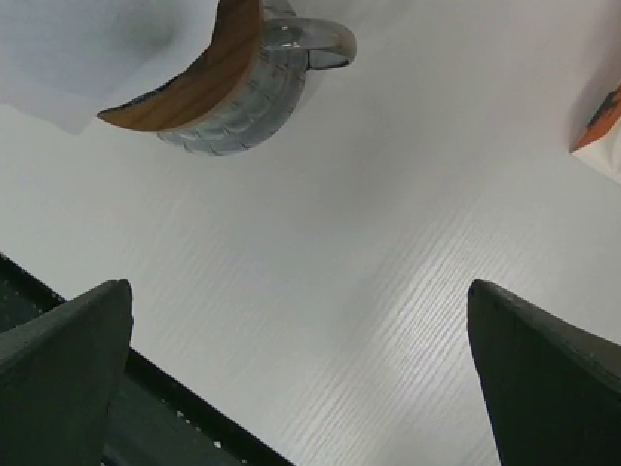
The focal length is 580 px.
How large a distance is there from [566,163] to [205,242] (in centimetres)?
22.4

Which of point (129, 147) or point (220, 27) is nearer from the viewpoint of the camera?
point (220, 27)

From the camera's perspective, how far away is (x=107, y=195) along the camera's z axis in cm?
37.2

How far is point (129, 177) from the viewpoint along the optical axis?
1.211 feet

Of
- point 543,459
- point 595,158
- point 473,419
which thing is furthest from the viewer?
point 473,419

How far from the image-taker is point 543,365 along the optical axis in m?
0.10

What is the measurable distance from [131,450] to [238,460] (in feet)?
0.24

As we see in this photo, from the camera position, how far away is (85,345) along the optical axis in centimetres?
11.8

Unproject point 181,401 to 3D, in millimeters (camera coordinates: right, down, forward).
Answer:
(-85, 111, 383)

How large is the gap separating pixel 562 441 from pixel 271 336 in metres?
0.28

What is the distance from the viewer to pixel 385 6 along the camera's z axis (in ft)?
1.12

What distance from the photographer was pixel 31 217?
379 millimetres

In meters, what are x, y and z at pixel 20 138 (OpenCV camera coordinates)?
(-0.190, -0.062, 0.374)

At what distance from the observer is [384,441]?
0.37 meters

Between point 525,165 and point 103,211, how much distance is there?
0.26m

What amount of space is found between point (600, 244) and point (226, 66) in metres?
0.24

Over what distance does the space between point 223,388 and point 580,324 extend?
0.23 meters

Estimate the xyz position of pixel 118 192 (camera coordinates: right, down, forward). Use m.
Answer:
(-0.124, -0.026, 0.371)

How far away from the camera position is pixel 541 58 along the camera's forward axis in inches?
13.24

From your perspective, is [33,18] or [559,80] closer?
[33,18]

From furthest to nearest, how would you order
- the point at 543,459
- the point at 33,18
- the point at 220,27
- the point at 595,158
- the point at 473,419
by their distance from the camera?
the point at 473,419 → the point at 595,158 → the point at 220,27 → the point at 33,18 → the point at 543,459

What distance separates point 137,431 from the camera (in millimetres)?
385

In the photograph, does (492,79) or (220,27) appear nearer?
(220,27)
